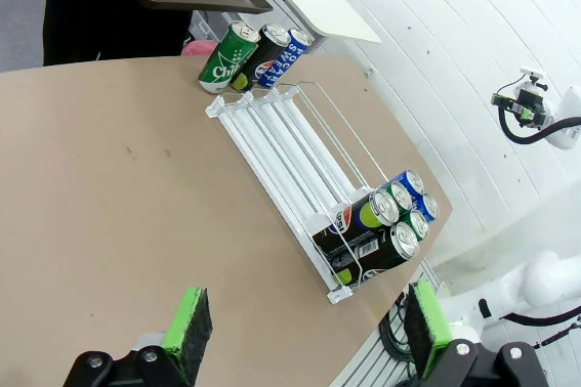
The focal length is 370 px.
> Compare the depth of the rack located at column 301, row 163 and the can located at column 238, row 45. Which is farther? Return JSON.
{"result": "rack"}
> How wide is the can located at column 238, row 45, so I know how far to open the claw in centimeters? No need to be exact. Return JSON.
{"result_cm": 5}
